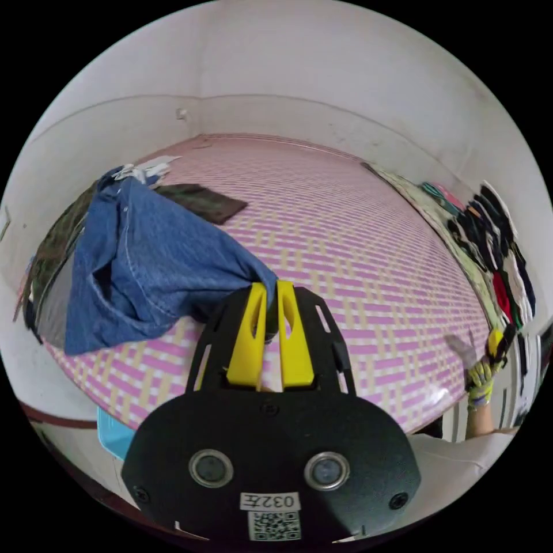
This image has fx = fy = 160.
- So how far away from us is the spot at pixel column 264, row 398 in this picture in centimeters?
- About 4.9 centimetres.
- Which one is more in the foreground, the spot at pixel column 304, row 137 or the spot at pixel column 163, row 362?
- The spot at pixel column 163, row 362.
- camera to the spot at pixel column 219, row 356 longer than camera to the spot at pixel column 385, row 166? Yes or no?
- No.
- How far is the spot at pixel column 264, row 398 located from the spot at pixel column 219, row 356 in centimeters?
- About 3.1 centimetres.
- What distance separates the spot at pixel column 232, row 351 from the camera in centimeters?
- About 7.2 centimetres.
